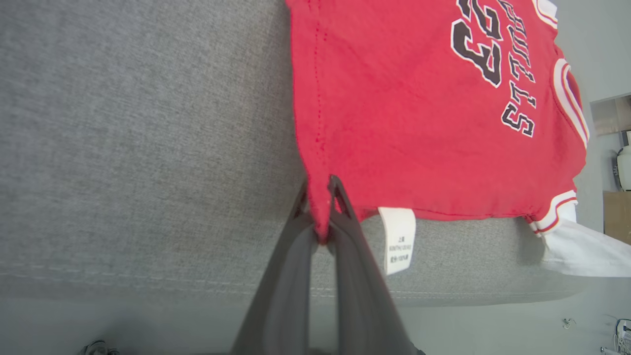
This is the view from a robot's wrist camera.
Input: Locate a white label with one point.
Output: (399, 239)
